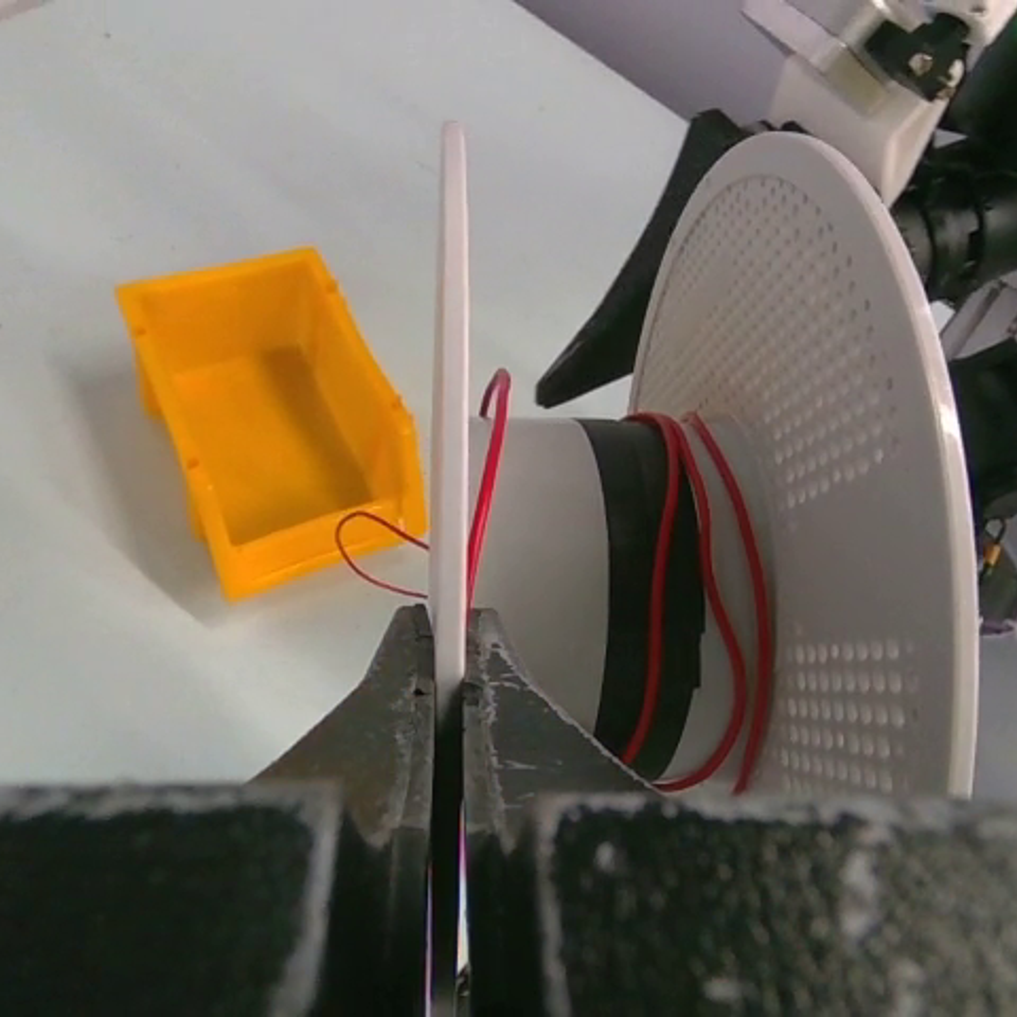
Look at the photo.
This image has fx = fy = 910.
**Question:** Ignore everything else; how wide is the orange bin? I need it in cm. Tell me briefly.
**Answer:** About 11.7 cm across.

**Question:** Find the distance between the white perforated spool and the camera. I need it in cm. Answer in a sentence.
**Answer:** It's about 15.9 cm away.

**Question:** From where this photo was taken, how far away is the orange bin? I need it in cm. Answer in a sentence.
**Answer:** It's 57.4 cm away.

